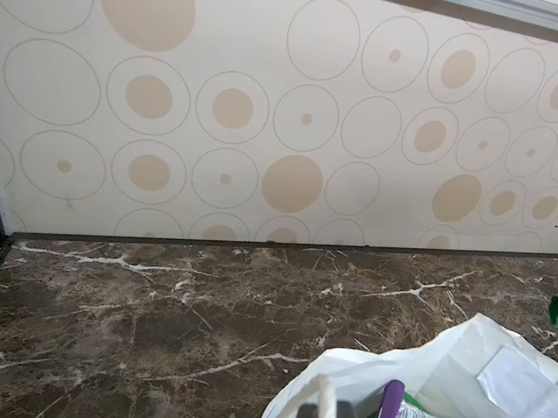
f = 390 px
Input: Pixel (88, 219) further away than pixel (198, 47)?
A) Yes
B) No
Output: A
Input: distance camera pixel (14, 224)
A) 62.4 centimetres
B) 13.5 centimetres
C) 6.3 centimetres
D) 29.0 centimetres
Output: A
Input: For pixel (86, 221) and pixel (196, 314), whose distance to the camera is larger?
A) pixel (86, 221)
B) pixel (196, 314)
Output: A
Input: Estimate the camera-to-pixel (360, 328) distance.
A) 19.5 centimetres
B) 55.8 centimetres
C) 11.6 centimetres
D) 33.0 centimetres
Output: B
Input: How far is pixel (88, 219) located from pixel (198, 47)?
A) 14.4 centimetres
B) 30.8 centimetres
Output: B
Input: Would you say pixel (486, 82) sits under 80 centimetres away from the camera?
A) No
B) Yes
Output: B
